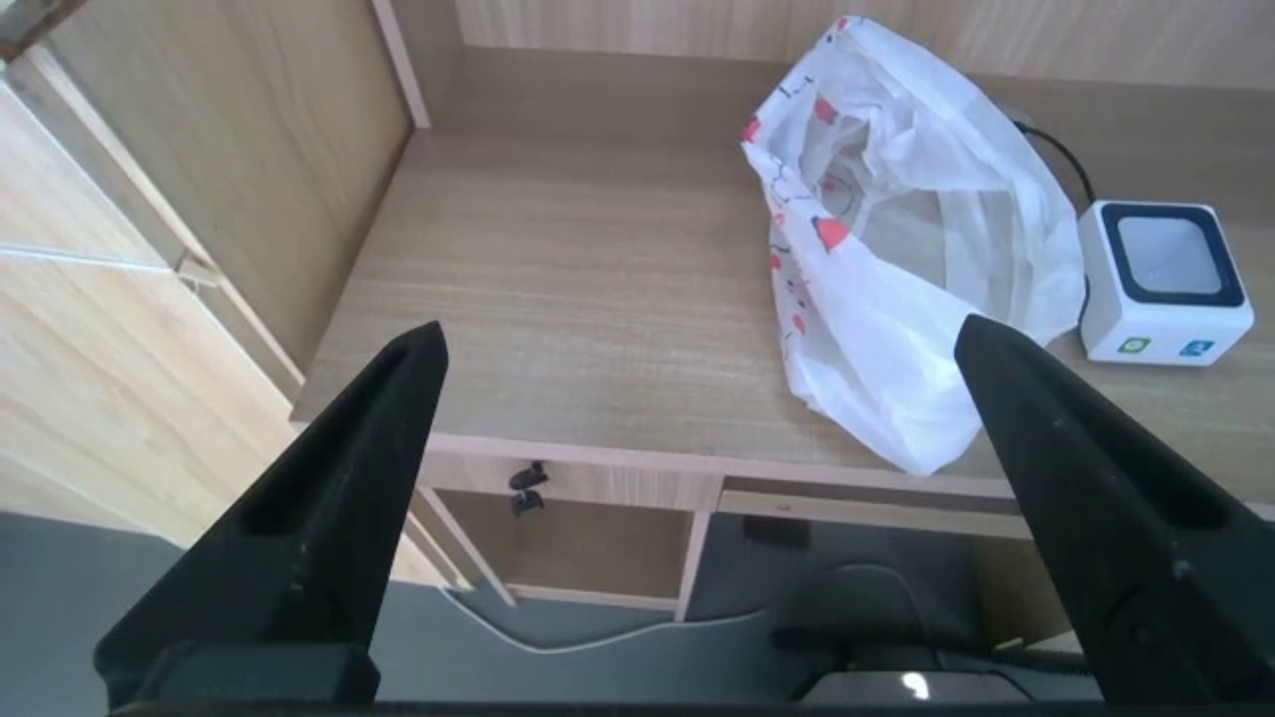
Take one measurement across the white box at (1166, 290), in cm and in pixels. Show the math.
Physical span ≈ 11.7 cm
Opposite edges: (1166, 204), (1166, 363)
Span in the image = 363 - 204 = 159 px
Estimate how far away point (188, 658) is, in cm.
6.5
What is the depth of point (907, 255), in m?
0.526
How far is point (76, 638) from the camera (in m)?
1.038
